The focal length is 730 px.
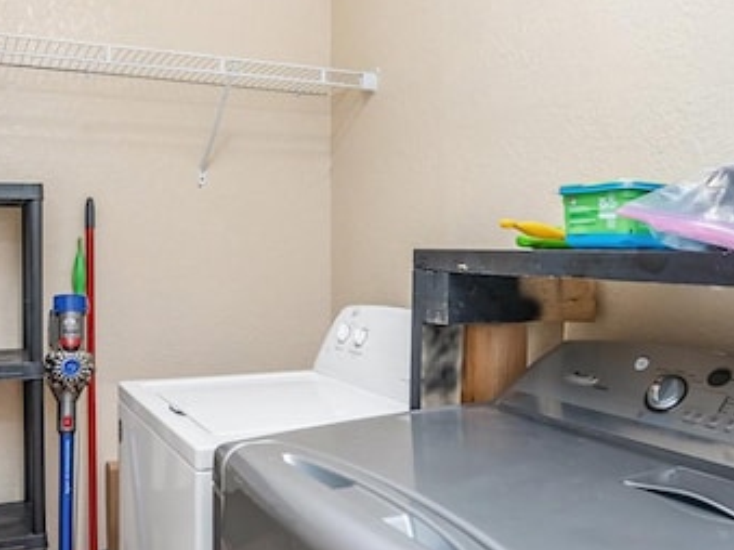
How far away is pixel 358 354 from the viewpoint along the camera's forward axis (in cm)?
189

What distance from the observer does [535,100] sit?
1639mm

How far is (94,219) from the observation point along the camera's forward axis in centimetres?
237

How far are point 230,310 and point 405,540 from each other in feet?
6.51

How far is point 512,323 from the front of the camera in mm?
1362

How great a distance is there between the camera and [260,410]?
1547 mm

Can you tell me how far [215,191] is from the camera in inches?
103

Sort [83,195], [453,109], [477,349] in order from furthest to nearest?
[83,195]
[453,109]
[477,349]

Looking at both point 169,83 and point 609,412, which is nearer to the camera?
point 609,412

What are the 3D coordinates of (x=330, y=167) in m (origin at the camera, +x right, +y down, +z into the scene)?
(-0.14, -0.41, 2.78)

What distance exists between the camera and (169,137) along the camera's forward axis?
254cm

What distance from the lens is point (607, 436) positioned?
111 cm

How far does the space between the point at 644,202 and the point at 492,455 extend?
0.39 m

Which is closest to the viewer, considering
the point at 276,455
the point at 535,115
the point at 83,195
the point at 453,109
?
the point at 276,455

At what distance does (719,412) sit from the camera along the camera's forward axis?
3.28 ft

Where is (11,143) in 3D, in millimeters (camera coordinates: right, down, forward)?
(-1140, -422, 2328)

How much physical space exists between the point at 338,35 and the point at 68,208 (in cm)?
114

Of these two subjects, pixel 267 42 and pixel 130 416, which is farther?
pixel 267 42

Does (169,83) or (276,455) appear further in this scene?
(169,83)

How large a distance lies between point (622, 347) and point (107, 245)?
5.90ft

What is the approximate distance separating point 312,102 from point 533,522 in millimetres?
2211

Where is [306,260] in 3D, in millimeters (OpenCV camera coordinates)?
(-229, -55, 2763)

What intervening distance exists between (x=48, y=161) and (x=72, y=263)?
0.34m
